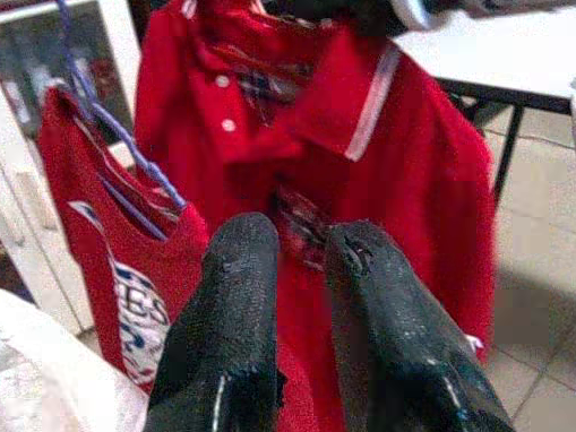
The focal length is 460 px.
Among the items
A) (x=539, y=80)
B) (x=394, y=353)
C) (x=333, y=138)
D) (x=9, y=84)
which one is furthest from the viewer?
(x=9, y=84)

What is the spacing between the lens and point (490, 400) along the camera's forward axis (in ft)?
0.198

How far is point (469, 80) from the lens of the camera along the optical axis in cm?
61.4

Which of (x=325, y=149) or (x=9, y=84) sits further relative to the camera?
(x=9, y=84)

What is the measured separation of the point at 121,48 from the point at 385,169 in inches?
32.54

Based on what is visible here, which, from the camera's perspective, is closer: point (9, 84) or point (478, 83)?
point (478, 83)

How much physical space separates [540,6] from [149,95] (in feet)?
1.074

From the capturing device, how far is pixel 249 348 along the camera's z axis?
6.1cm

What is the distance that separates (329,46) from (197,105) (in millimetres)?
162

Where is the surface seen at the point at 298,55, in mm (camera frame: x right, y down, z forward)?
(8, -125, 354)

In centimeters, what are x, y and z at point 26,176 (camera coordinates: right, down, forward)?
(-54.4, -8.1, 92.5)

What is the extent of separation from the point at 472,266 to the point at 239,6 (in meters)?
0.271

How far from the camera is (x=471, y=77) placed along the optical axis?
0.623 meters

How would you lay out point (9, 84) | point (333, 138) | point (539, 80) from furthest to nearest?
point (9, 84), point (539, 80), point (333, 138)

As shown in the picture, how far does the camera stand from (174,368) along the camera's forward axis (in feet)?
0.209

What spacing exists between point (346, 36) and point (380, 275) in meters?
0.263

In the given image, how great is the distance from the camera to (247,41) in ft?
1.246

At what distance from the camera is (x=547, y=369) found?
1041 mm

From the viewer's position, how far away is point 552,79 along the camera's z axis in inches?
23.12

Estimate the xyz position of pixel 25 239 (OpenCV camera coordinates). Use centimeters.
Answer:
(-57.3, 5.1, 97.5)

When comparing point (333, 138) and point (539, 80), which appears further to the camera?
point (539, 80)

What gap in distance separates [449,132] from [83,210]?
31.4 centimetres

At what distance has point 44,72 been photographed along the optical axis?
93.2 centimetres
